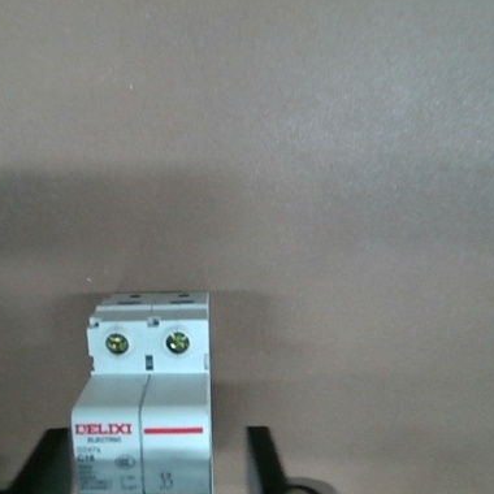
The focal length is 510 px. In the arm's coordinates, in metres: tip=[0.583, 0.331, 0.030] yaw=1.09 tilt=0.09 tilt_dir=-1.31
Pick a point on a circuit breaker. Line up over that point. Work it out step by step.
Circuit breaker: pixel (146, 428)
Where the gripper would land: (157, 450)
Gap right in the picture ≈ 0.002 m
Gap up in the picture ≈ 0.025 m
Picture right, in the arm's axes = (cos(yaw), sin(yaw)) = (cos(1.09), sin(1.09)) = (0.462, 0.887)
Picture up, in the arm's axes = (-sin(yaw), cos(yaw)) = (-0.887, 0.462)
Move = gap right × picture right + gap up × picture up = 0.002 × (0.462, 0.887) + 0.025 × (-0.887, 0.462) = (-0.021, 0.013) m
Target = tip + move = (0.583, 0.331) + (-0.021, 0.013) = (0.562, 0.344) m
Distance to move = √((-0.021)² + 0.013²) = 0.025 m
Already lined up (within 0.02 m)? 0.025 ≥ 0.02, so no
